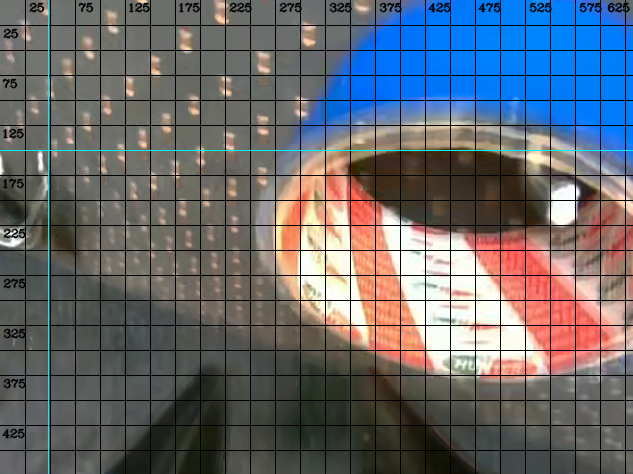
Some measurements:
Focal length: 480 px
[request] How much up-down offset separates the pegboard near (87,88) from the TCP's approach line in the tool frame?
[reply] Up 33 mm
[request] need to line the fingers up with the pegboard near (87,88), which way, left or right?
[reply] Left
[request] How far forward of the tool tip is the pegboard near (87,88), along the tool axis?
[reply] About 112 mm
